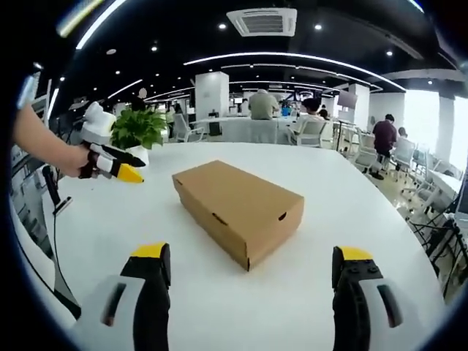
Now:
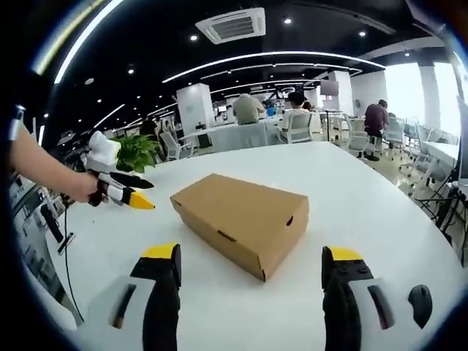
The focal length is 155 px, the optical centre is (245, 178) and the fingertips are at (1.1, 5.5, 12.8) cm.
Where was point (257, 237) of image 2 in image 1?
[248, 224]
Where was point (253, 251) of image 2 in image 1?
[242, 238]
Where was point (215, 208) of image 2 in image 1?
[213, 191]
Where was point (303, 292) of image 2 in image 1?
[290, 287]
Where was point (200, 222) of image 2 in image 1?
[197, 203]
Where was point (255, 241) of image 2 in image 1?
[245, 229]
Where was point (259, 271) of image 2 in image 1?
[245, 259]
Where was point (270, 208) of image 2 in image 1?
[266, 200]
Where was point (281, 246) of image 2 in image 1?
[271, 238]
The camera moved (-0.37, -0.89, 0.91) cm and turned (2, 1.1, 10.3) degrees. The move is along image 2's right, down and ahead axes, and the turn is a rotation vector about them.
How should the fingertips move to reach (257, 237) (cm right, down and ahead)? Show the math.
In image 1: (248, 224)
Lens distortion: small
Corrected for the turn = (248, 224) rotated by (-2, -1.1, -10.3) degrees = (254, 229)
Parallax in y = 229 - 237 = -8 px, too small to triangulate
Depth by eye: about 20.4 cm
Right of the camera: about 1.6 cm
Down from the camera: about 8.2 cm
From the fingertips = (right, down, depth) - fingertips = (1.6, 8.2, 20.4) - (1.1, 5.5, 12.8) = (0.5, 2.7, 7.6) cm
Is that point where the fingertips would close? no
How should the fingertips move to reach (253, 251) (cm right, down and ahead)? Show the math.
In image 1: (242, 238)
Lens distortion: small
Corrected for the turn = (242, 238) rotated by (-2, -1.1, -10.3) degrees = (250, 244)
Parallax in y = 244 - 251 = -7 px, too small to triangulate
Depth by eye: about 18.3 cm
Right of the camera: about 1.0 cm
Down from the camera: about 9.4 cm
From the fingertips = (right, down, depth) - fingertips = (1.0, 9.4, 18.3) - (1.1, 5.5, 12.8) = (-0.1, 3.9, 5.5) cm
Is that point where the fingertips would close? no
